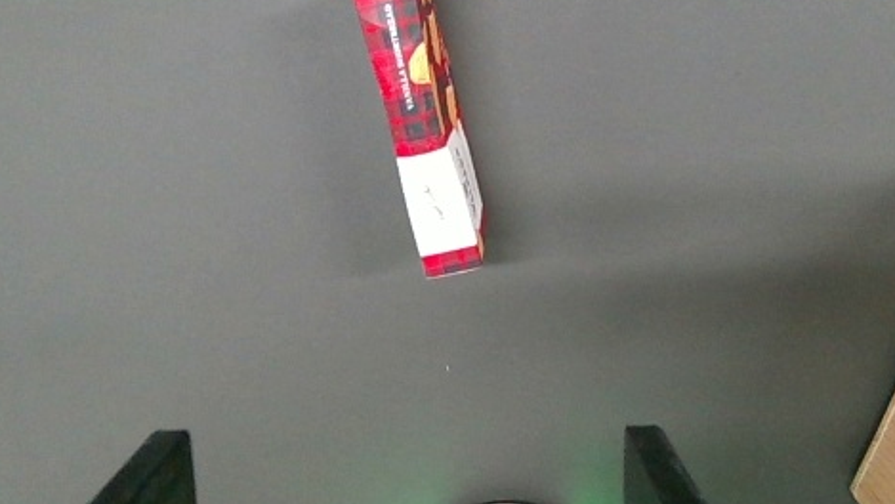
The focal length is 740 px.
Only counting the approach direction, the box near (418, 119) is forward of the fingertip plane by thirty-four centimetres.
